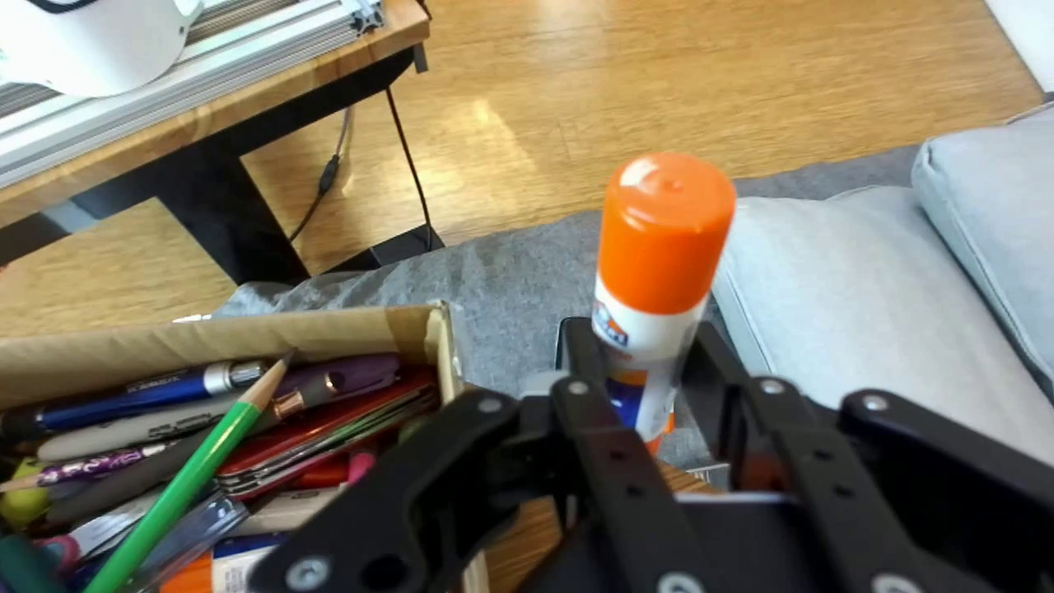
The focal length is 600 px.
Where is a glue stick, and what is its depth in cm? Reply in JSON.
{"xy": [671, 194], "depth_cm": 12.4}
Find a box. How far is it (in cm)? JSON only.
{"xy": [60, 365], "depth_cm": 21.9}
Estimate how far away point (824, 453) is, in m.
0.098
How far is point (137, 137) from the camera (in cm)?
60.4
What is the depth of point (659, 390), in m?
0.164
